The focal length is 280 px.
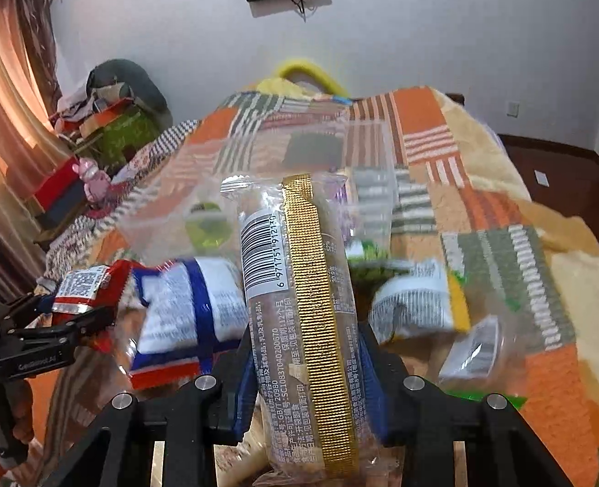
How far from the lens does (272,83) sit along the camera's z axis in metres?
0.789

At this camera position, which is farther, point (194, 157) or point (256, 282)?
point (194, 157)

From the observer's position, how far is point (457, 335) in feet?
0.445

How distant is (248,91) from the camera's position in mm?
777

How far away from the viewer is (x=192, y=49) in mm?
1288

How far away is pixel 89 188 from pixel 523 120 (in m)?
2.332

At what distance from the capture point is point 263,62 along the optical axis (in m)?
1.338

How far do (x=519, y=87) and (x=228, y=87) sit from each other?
1731 mm

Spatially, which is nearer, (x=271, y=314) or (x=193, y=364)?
(x=271, y=314)

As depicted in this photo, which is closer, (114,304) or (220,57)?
(114,304)

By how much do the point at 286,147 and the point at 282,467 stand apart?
1.017 feet

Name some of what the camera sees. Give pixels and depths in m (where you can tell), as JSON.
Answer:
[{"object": "wooden floor", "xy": [558, 168]}, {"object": "blue-and-white packet", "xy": [187, 306], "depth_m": 0.148}, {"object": "white-and-yellow packet", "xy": [416, 299], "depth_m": 0.151}]

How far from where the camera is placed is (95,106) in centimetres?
126.3

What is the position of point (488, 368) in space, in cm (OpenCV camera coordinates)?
(9.6, 6.2, 10.9)

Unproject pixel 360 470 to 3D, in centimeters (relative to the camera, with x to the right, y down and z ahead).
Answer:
(2.2, 8.3, 7.7)

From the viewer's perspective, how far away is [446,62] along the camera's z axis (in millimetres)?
1150

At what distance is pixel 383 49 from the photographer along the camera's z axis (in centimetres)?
118.5
